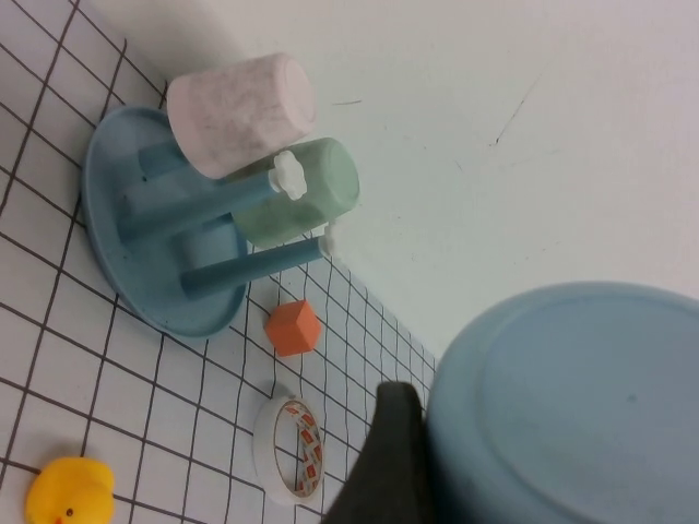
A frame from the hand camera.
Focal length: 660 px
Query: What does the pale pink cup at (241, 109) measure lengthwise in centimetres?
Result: 10.4
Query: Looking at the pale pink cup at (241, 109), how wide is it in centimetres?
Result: 6.7
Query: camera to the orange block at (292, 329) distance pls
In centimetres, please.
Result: 61.8
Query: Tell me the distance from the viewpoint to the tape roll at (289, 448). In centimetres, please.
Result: 61.2
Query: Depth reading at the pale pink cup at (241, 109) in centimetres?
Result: 45.6
